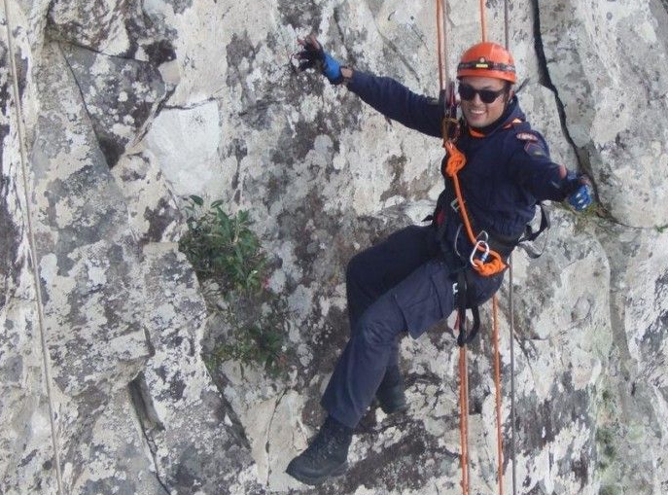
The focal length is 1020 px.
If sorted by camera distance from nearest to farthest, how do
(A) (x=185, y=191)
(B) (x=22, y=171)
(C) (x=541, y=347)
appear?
1. (B) (x=22, y=171)
2. (A) (x=185, y=191)
3. (C) (x=541, y=347)

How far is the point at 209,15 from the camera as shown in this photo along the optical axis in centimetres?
707

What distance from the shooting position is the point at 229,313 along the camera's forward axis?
726 cm

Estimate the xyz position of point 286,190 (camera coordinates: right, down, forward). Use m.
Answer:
(-0.35, -0.43, 7.56)

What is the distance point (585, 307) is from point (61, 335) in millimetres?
4999

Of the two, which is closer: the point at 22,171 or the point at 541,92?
the point at 22,171

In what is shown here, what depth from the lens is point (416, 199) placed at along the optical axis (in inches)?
338

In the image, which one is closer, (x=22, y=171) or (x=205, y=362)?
(x=22, y=171)

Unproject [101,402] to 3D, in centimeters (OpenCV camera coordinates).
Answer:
(-148, 98, 648)

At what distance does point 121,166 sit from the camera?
6640 millimetres

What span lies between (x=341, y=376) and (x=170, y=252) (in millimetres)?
1508

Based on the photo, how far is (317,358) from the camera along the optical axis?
7.49 m

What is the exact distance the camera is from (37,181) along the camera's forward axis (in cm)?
611

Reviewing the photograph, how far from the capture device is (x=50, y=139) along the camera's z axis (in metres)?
6.20

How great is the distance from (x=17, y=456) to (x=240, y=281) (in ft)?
6.65

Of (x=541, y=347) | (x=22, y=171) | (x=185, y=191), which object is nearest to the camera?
(x=22, y=171)

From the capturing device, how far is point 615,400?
10015 millimetres

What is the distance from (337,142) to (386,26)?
49.3 inches

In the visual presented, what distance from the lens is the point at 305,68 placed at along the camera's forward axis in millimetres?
6964

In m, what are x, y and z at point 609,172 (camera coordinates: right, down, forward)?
(2.53, -0.69, 9.31)

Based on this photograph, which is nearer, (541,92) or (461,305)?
(461,305)

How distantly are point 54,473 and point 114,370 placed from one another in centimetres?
71

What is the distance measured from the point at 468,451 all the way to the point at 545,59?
12.1 ft
